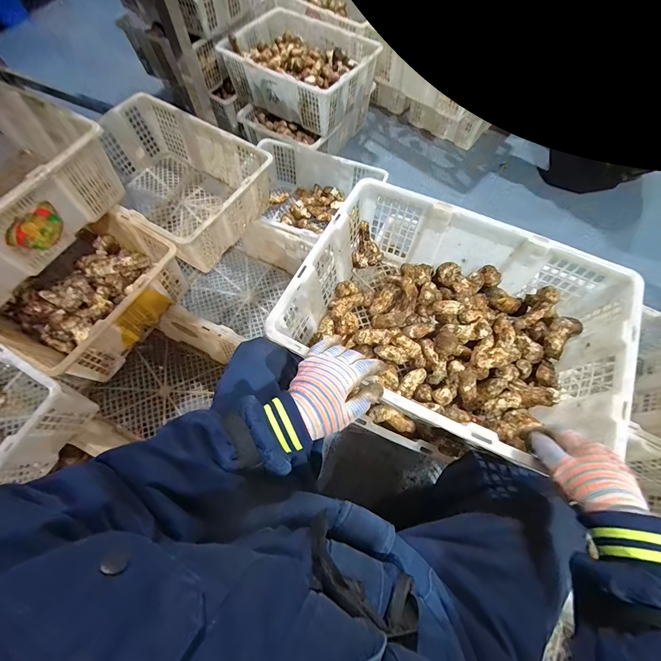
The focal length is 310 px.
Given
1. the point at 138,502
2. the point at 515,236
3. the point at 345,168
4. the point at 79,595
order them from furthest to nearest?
1. the point at 345,168
2. the point at 515,236
3. the point at 138,502
4. the point at 79,595

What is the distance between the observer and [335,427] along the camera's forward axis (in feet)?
1.174

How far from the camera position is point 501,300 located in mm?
562

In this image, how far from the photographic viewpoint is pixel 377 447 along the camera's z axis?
2.695 ft

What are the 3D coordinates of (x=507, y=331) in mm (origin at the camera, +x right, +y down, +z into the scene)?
(313, 2, 545)

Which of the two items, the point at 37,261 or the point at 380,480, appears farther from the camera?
the point at 380,480

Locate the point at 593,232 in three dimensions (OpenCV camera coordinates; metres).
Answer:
(0.907, -0.339, 1.059)

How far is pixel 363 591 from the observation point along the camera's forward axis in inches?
10.30

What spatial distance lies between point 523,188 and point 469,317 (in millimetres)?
944

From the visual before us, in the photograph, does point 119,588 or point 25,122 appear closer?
point 119,588

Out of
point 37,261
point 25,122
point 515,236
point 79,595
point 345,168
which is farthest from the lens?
point 345,168

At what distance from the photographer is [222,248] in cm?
83.4

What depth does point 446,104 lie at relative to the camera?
1053 mm

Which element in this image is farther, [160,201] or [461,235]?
[160,201]

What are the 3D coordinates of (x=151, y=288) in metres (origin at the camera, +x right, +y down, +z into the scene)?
(-0.387, -0.091, 0.674)

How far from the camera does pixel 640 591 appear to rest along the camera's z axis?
231 mm

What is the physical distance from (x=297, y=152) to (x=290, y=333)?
81.9 centimetres

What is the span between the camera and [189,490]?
29.1 centimetres

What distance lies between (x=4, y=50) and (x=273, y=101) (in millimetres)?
1445

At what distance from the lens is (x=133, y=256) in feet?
2.382

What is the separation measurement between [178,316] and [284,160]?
2.180 ft

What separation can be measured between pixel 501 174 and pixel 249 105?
3.177 feet

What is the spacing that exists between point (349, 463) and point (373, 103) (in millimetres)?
1397
